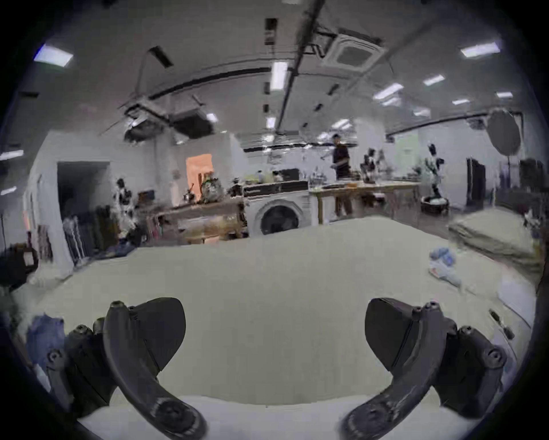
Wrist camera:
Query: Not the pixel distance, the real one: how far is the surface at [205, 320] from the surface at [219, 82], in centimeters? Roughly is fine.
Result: 732 cm.
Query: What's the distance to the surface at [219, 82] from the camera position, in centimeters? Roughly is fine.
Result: 461 cm.
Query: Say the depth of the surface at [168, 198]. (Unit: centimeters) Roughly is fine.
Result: 517 cm.
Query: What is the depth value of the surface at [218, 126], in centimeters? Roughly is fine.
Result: 792 cm.
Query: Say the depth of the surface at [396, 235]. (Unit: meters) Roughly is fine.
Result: 0.64 m.
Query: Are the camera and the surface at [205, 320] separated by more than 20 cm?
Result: Yes.
